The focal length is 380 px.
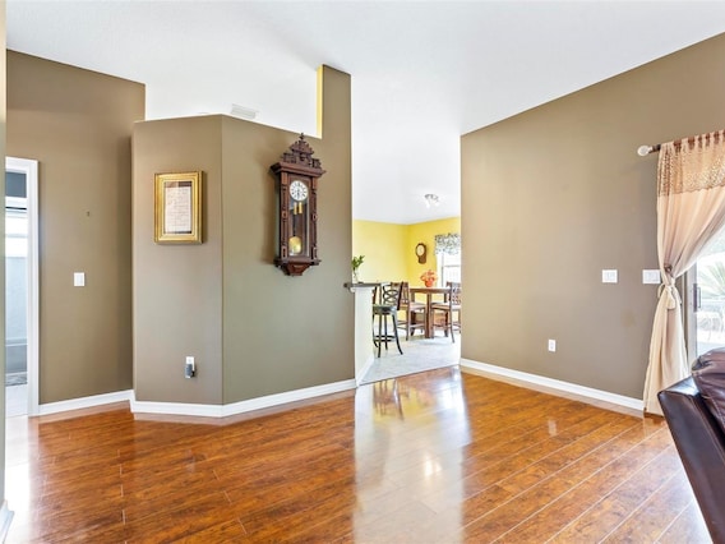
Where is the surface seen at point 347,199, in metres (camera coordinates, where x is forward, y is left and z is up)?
(3.52, 0.14, 0.67)

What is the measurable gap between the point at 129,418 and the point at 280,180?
2147mm

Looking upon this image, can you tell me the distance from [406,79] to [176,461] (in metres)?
3.40

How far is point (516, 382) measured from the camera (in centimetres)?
384

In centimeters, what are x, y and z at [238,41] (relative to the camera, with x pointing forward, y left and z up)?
(287, 95, 176)

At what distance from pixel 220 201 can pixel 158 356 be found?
1.31m

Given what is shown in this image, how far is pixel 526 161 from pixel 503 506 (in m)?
3.28

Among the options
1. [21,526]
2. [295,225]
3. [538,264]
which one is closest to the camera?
[21,526]

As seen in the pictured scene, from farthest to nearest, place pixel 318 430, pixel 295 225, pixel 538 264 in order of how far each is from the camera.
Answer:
pixel 538 264
pixel 295 225
pixel 318 430

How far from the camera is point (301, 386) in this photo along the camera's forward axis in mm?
3247

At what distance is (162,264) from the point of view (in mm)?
2917

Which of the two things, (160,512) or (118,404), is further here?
(118,404)

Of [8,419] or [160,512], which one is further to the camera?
[8,419]

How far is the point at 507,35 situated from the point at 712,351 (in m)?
2.60

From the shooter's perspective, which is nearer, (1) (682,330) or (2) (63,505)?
(2) (63,505)

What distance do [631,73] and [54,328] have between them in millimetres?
5120

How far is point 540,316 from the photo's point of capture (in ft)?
12.5

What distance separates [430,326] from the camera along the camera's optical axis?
6.53 m

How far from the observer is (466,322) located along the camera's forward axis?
448cm

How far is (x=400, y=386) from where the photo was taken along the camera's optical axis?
3.67 meters

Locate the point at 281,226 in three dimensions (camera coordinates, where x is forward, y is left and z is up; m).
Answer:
(3.05, 0.66, 0.37)

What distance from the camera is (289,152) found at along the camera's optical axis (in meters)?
3.04

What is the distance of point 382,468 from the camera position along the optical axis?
2.11 metres
